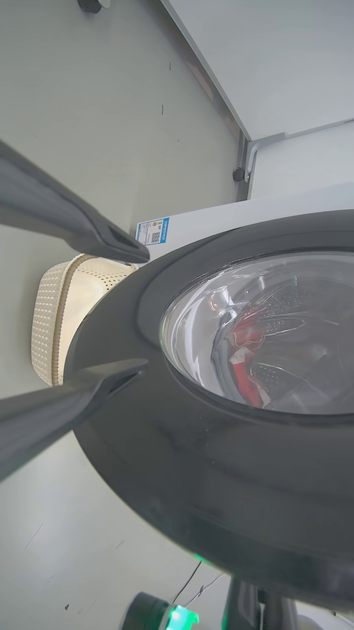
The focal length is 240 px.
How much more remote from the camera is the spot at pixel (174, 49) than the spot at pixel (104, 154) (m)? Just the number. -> 0.130
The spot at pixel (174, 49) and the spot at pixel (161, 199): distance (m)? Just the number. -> 0.446
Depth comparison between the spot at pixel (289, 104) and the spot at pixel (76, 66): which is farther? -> spot at pixel (289, 104)
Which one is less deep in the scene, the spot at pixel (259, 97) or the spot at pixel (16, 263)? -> spot at pixel (16, 263)
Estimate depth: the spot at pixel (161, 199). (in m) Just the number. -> 0.676
